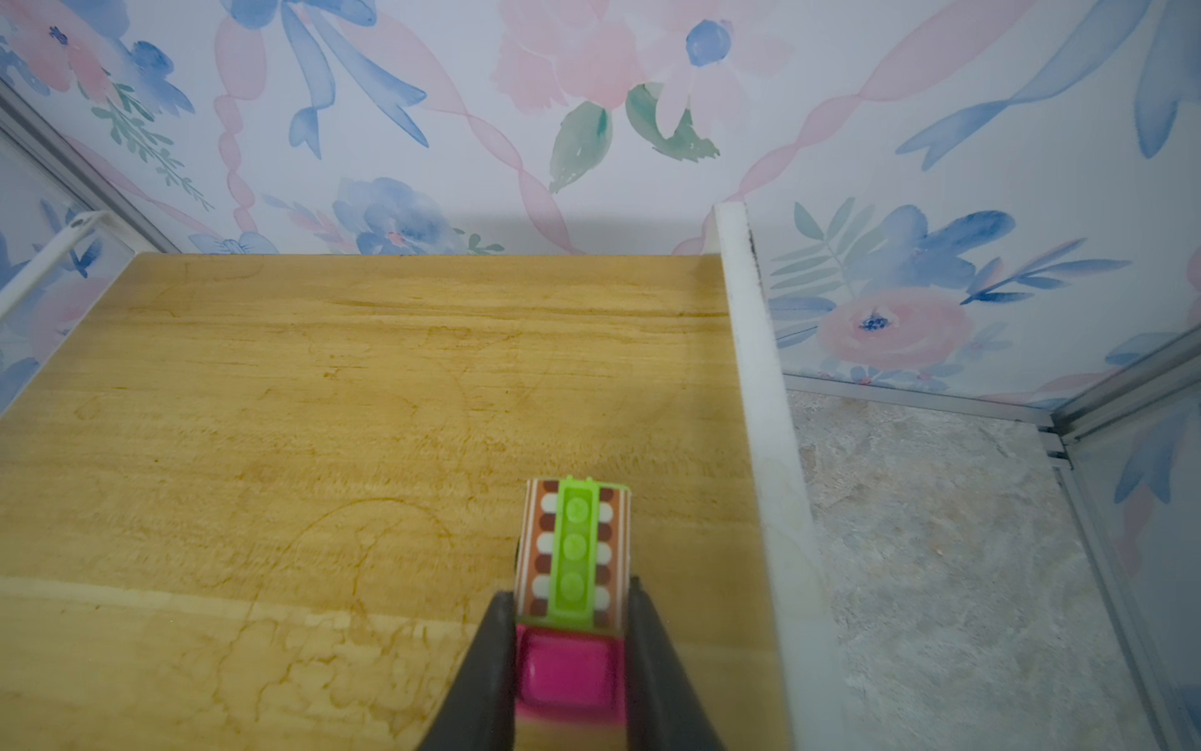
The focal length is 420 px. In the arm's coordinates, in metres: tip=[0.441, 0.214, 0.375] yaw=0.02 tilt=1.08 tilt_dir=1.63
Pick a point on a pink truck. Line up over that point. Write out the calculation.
Pink truck: at (573, 546)
Where the gripper would land: (563, 614)
Offset right in the image ≈ 0.002 m
Offset up in the image ≈ 0.013 m
Image right, in the arm's axes = (cos(yaw), sin(yaw)) = (cos(0.02), sin(0.02)) = (1.000, 0.020)
Image up, in the arm's axes = (-sin(yaw), cos(yaw)) = (-0.020, 1.000)
Move = offset right · image right + offset up · image up = 0.002 · (1.000, 0.020) + 0.013 · (-0.020, 1.000) = (0.002, 0.013) m
New position = tip + move = (0.441, 0.214) + (0.002, 0.013) = (0.443, 0.227) m
Length of the move = √(0.002² + 0.013²) = 0.013 m
Lined up before moving (within 0.02 m)? 0.013 < 0.02, so yes
